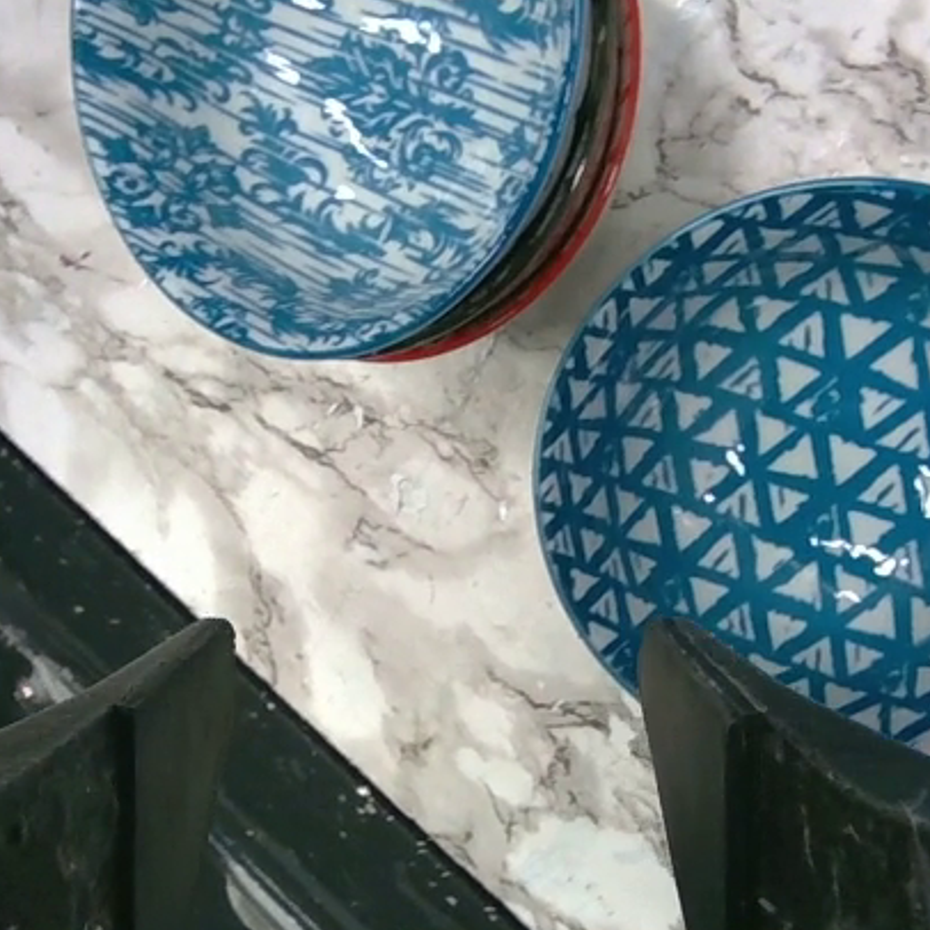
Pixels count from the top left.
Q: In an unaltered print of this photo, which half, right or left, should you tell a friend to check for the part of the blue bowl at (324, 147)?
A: left
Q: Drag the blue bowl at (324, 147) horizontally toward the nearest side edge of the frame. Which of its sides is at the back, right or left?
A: right
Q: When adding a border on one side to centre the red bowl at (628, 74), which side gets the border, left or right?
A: right
